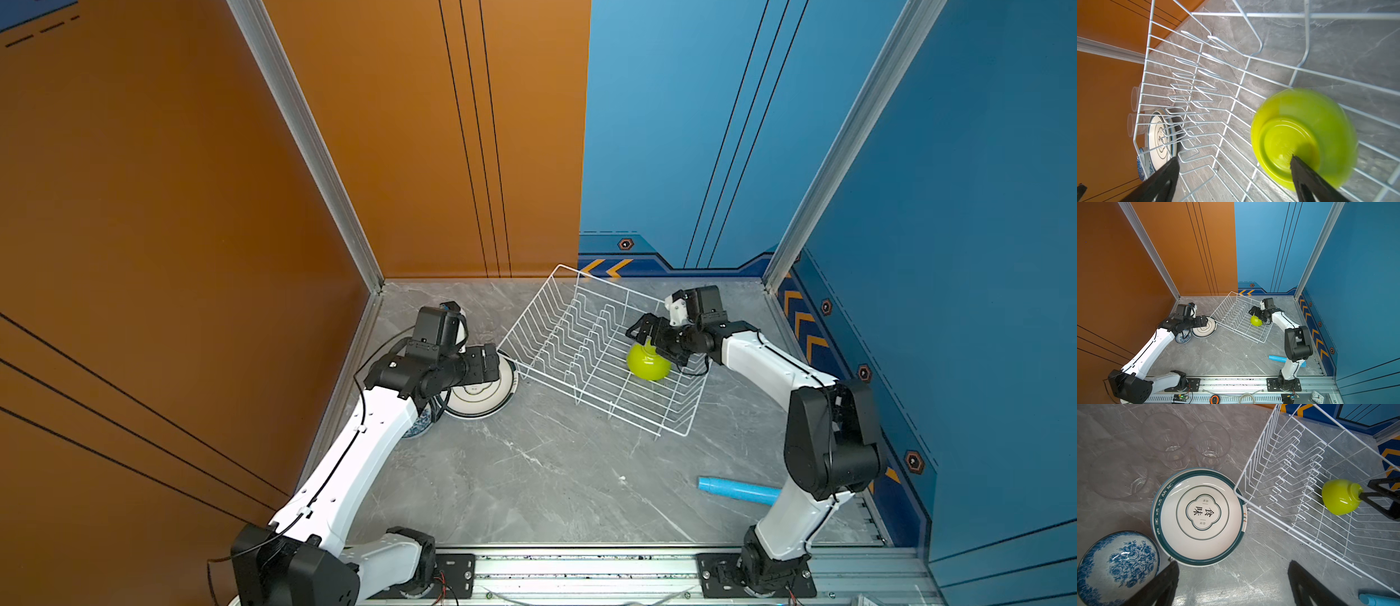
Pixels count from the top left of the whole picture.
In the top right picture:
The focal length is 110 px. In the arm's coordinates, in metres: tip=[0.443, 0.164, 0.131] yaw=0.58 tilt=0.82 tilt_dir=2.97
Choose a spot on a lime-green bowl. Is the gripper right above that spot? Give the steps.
Lime-green bowl: pixel (1304, 136)
Where the gripper would land: (1253, 149)
Gap right in the picture ≈ 0.049 m
Gap up in the picture ≈ 0.022 m
Picture right, in the arm's axes = (cos(yaw), sin(yaw)) = (cos(0.58), sin(0.58)) = (0.836, 0.548)
Picture up, in the arm's axes = (-sin(yaw), cos(yaw)) = (-0.548, 0.836)
Move = gap right · picture right + gap up · picture up = 0.049 · (0.836, 0.548) + 0.022 · (-0.548, 0.836) = (0.029, 0.045) m
New position = tip + move = (0.443, 0.164) + (0.029, 0.045) = (0.472, 0.209) m
Length of the move = √(0.029² + 0.045²) = 0.054 m
Lined up (within 0.02 m)? 0.054 ≥ 0.02, so no
